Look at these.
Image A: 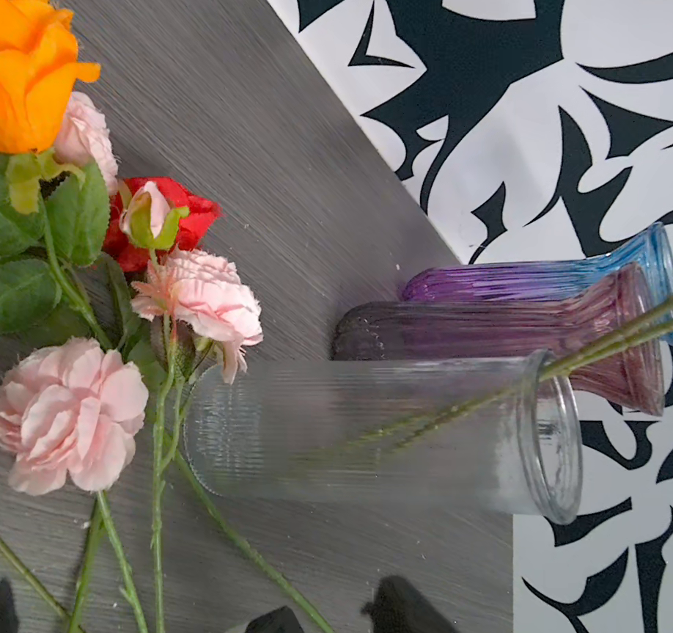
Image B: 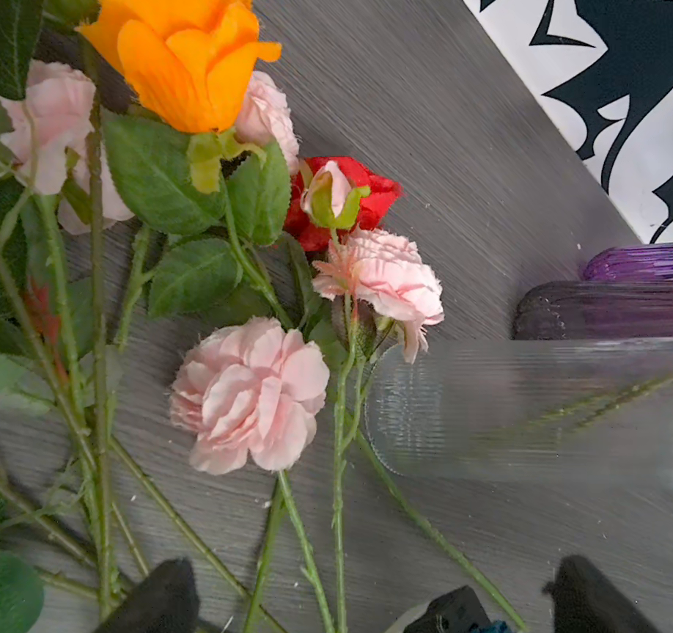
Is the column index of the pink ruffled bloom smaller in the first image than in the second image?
Yes.

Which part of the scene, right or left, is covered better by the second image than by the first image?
Left.

